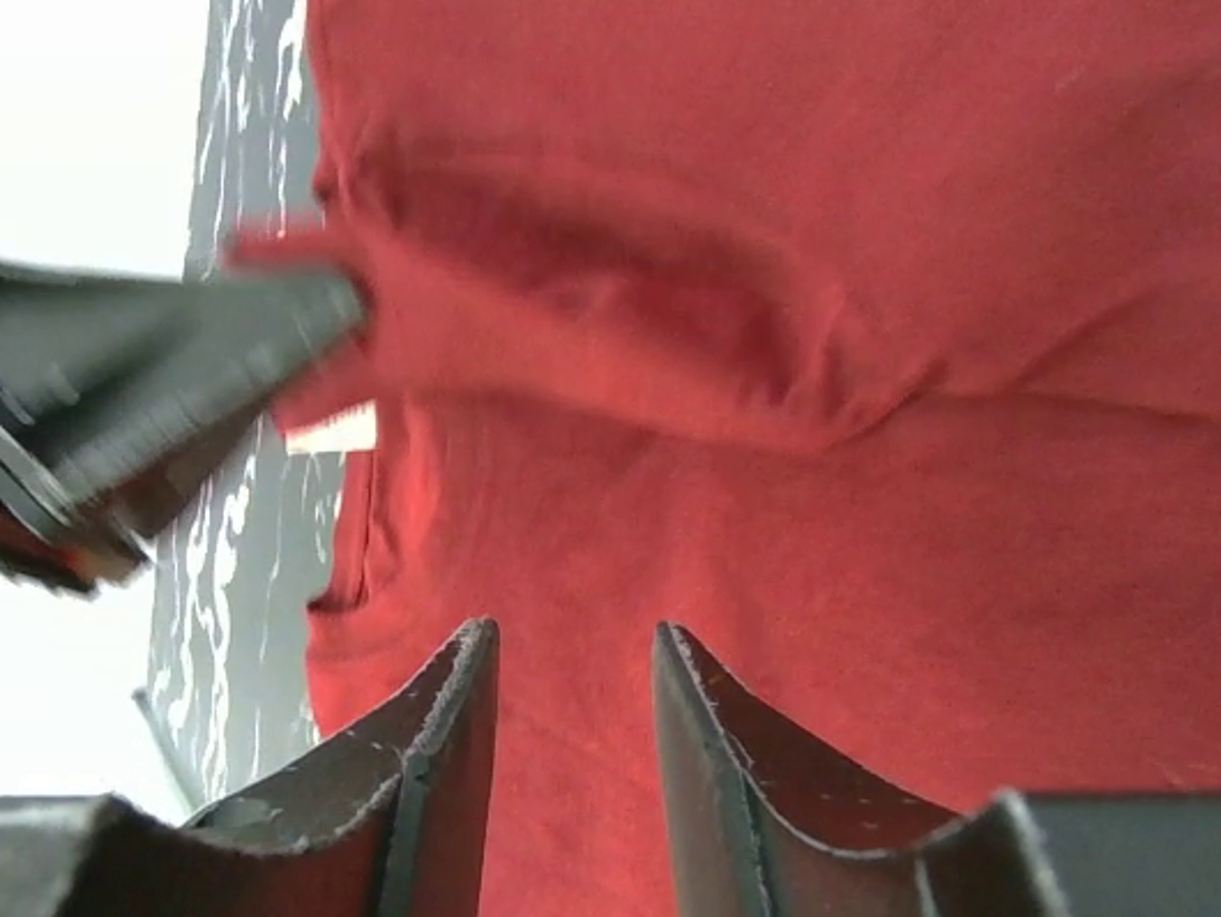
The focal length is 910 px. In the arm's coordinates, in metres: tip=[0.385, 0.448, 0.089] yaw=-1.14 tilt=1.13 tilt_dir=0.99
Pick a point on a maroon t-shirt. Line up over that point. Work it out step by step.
Maroon t-shirt: pixel (842, 319)
Where the gripper would land: (819, 615)
Gap right in the picture: about 0.012 m
Gap up in the picture: about 0.060 m
Picture right, in the arm's axes = (cos(yaw), sin(yaw)) = (cos(-1.14), sin(-1.14)) = (0.418, -0.909)
Picture up, in the arm's axes = (-sin(yaw), cos(yaw)) = (0.909, 0.418)
Move = gap right * picture right + gap up * picture up = 0.012 * (0.418, -0.909) + 0.060 * (0.909, 0.418) = (0.060, 0.014) m
Target = tip + move = (0.385, 0.448) + (0.060, 0.014) = (0.445, 0.462) m
Distance to move = sqrt(0.060^2 + 0.014^2) = 0.062 m
Already lined up (within 0.02 m)? 0.062 >= 0.02, so no
